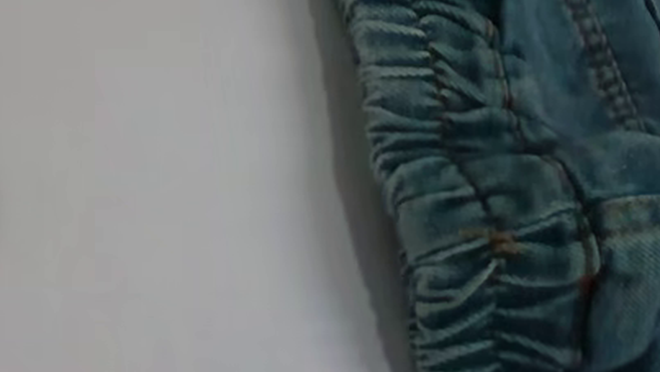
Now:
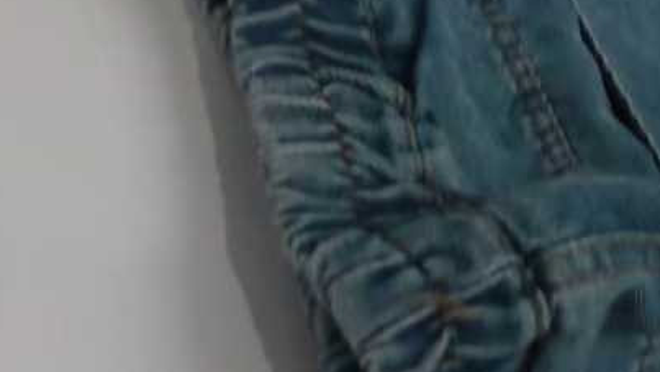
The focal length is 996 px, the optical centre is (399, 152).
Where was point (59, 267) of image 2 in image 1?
[189, 146]
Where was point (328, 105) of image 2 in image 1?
[424, 34]
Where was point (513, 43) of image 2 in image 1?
[582, 3]
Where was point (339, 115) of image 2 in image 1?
[434, 43]
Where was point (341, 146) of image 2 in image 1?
[433, 71]
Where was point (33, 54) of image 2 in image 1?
out of view
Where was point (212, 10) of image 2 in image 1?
out of view
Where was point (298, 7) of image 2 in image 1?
out of view
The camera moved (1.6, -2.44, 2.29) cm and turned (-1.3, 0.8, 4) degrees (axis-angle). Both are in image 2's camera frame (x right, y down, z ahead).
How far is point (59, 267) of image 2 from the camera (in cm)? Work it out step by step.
Match in image 1: (189, 146)
Lens distortion: small
Without the rotation = (189, 146) rotated by (1.3, -0.8, -4) degrees = (174, 139)
Parallax in y = 139 − 267 = -128 px
Pixels from centre = 139 − 152 = -13 px
Depth = (focal length × move down − pixels from centre × move ahead) ÷ parallax = (996 × (-2.44) − (-13) × 2.29) ÷ (-128) = (-2430.24 − (-29.77)) ÷ (-128) = -2400.47 ÷ (-128) = 18.8 cm
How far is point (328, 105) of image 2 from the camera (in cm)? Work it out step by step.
Match in image 1: (424, 34)
Lens distortion: small
Without the rotation = (424, 34) rotated by (1.3, -0.8, -4) degrees = (401, 10)
Parallax in y = 10 − 105 = -95 px
Pixels from centre = 10 − 152 = -142 px
Depth = (focal length × move down − pixels from centre × move ahead) ÷ parallax = (996 × (-2.44) − (-142) × 2.29) ÷ (-95) = (-2430.24 − (-325.18)) ÷ (-95) = -2105.06 ÷ (-95) = 22.2 cm
